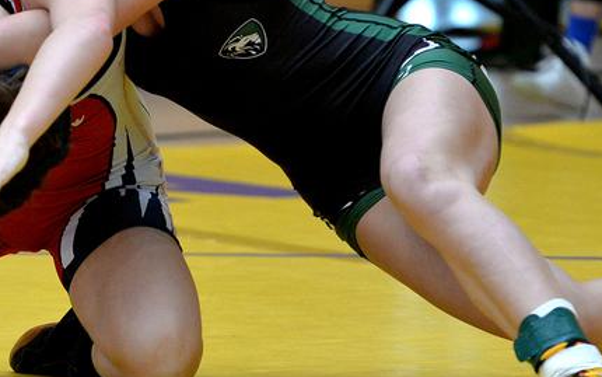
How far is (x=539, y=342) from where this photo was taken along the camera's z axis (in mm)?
5108

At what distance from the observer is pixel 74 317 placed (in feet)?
19.8

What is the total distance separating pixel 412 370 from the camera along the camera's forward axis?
606 centimetres

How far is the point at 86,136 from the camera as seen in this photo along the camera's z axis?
5.90m

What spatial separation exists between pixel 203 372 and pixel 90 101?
0.44 metres

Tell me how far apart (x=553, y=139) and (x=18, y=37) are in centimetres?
655

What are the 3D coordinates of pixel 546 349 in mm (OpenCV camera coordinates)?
(280, 183, 5097)

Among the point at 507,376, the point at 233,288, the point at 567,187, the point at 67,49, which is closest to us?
the point at 67,49

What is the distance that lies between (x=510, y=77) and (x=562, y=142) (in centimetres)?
359

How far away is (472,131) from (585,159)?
5.29m

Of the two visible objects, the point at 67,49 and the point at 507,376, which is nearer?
the point at 67,49

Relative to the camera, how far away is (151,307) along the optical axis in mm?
5743

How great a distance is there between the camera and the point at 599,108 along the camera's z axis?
13.5m

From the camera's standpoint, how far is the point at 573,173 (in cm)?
1039

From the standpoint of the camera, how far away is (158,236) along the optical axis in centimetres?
602

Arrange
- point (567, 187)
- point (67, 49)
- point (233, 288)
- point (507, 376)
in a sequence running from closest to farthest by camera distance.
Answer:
point (67, 49), point (507, 376), point (233, 288), point (567, 187)

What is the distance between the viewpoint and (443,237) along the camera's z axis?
5.30 metres

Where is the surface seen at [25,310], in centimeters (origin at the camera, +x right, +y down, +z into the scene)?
(-44, 19, 715)

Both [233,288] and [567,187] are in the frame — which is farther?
[567,187]

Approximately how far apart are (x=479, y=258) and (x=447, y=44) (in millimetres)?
862

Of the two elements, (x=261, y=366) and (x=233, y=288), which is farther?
(x=233, y=288)

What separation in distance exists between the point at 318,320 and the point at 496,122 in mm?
1056

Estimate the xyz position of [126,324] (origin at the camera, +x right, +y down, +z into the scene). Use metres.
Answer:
(-0.22, 0.17, 5.70)
